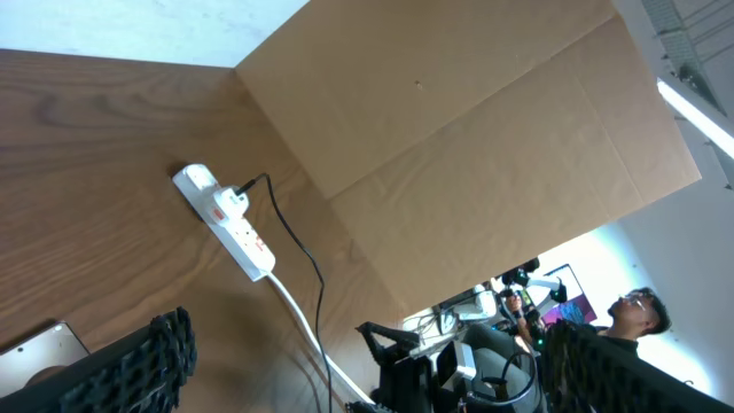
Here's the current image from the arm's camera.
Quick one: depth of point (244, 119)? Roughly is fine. Roughly 85 centimeters.
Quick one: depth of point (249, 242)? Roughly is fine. Roughly 59 centimeters.
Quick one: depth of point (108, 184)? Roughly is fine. Roughly 46 centimeters.
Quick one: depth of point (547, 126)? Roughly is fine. Roughly 84 centimeters.
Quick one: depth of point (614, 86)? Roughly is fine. Roughly 78 centimeters.
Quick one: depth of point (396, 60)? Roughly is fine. Roughly 86 centimeters.
